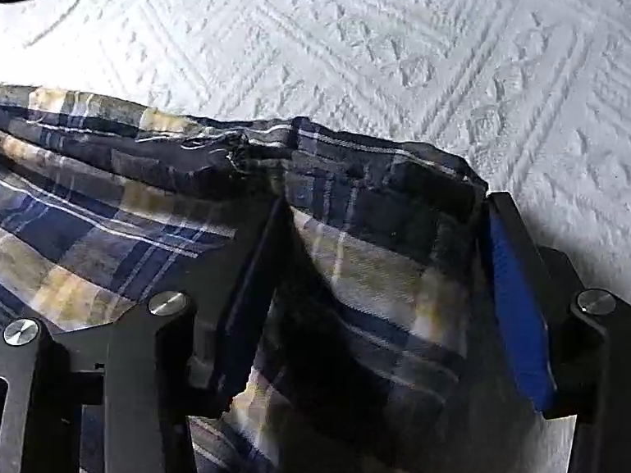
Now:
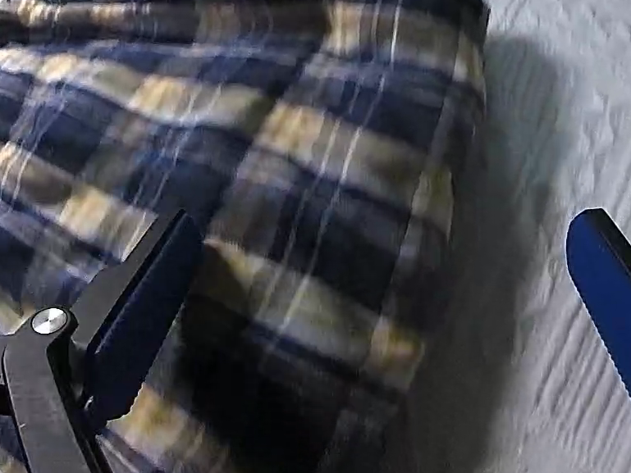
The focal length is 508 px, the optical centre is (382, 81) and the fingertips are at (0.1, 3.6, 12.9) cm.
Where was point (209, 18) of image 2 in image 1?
[134, 192]
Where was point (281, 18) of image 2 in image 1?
[219, 211]
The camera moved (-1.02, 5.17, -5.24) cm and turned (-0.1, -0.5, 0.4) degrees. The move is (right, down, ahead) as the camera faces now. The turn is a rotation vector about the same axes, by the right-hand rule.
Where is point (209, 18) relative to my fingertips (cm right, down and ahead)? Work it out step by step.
In image 1: (134, 192)
Lens distortion: too large to triangulate
Estimated depth: about 16.4 cm
Right of the camera: about -5.9 cm
Down from the camera: about -2.1 cm
From the fingertips = (right, down, depth) - fingertips = (-5.9, -2.1, 16.4) - (0.1, 3.6, 12.9) = (-6.0, -5.7, 3.5) cm
Between the fingers? no
